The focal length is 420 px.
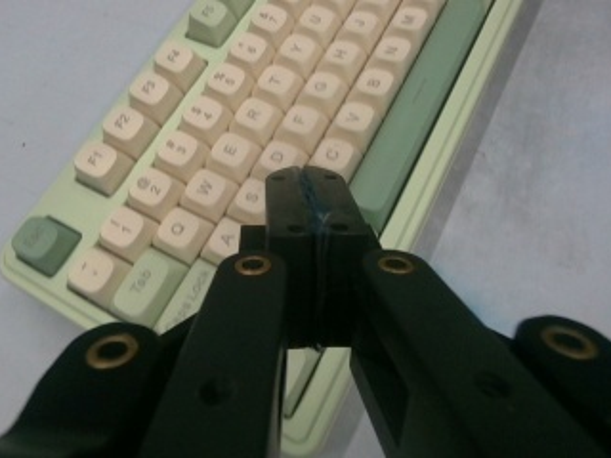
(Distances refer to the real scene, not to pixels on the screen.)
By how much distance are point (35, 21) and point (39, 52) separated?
30mm

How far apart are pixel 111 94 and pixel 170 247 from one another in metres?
0.13

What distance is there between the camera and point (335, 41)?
18.4cm

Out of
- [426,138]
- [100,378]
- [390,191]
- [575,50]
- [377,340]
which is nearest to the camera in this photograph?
[100,378]

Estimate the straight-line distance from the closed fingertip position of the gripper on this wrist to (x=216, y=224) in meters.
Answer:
0.06

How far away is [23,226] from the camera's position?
0.485 feet

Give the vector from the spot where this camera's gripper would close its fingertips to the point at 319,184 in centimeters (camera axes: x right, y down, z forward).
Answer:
(0.6, -0.7, 0.2)

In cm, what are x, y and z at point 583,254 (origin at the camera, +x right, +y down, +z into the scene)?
(10.6, 1.0, 16.5)

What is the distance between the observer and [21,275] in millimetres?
152

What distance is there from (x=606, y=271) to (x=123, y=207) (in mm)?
183

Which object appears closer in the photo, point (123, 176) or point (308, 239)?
point (308, 239)

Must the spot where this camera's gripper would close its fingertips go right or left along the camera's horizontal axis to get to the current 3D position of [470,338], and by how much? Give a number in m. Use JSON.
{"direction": "right", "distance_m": 0.026}

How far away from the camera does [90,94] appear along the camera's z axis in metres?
0.23

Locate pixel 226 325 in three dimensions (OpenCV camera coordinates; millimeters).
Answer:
(-12, 15, 63)

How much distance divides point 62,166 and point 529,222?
222 millimetres

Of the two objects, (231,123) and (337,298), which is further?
(231,123)

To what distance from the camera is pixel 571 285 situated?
16.0 cm

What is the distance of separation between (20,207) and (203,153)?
0.366 feet

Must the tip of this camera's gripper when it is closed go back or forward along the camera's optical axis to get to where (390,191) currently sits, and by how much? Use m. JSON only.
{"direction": "forward", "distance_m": 0.044}

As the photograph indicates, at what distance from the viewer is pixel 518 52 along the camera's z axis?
0.678 ft

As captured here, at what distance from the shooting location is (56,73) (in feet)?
0.78

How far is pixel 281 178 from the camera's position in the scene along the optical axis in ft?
0.38

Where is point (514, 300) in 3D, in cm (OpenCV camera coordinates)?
(7.8, 2.7, 16.0)

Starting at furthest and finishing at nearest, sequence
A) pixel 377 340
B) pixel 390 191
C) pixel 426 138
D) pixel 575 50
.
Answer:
pixel 575 50 → pixel 426 138 → pixel 390 191 → pixel 377 340

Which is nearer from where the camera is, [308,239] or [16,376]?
[308,239]

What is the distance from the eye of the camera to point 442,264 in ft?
0.55

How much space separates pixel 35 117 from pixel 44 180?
0.150 ft
